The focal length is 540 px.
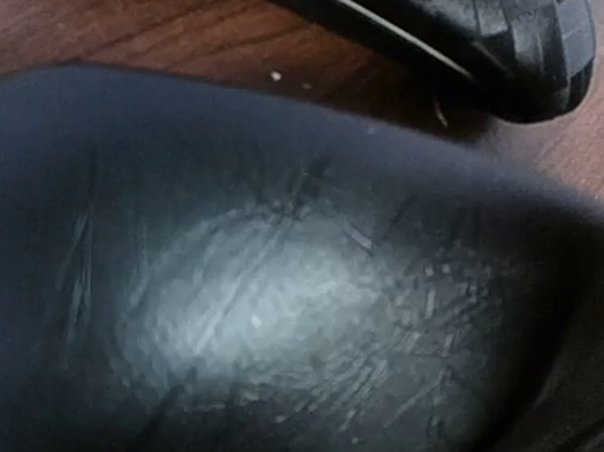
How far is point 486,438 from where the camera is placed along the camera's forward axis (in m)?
0.09

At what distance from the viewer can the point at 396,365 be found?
0.263 feet

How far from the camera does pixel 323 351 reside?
0.08 meters

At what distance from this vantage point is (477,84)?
4.90 inches

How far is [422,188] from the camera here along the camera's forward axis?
8.6cm

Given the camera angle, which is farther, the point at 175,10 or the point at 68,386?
the point at 175,10

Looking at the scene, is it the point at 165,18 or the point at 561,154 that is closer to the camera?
the point at 165,18

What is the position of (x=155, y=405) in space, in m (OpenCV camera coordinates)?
(-0.019, 0.024, 0.067)

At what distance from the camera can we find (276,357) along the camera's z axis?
7.3cm

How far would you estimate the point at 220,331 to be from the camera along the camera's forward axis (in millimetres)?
70

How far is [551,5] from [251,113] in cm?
8.9

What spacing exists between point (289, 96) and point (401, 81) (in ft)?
0.11

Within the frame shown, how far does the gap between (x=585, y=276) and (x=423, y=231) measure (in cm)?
3.9

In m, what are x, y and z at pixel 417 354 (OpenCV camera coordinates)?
(0.018, 0.020, 0.081)

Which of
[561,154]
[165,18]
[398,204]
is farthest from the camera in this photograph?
[561,154]

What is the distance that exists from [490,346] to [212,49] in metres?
0.08

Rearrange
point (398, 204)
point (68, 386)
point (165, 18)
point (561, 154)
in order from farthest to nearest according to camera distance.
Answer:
point (561, 154)
point (165, 18)
point (398, 204)
point (68, 386)

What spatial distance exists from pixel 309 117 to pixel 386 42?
47 millimetres

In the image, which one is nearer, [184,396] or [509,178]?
[184,396]

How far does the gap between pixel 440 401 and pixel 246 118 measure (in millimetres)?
53

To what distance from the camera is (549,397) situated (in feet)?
0.27

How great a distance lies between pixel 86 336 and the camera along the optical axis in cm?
6.4

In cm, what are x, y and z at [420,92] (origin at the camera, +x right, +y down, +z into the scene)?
(3.1, -3.5, 13.7)
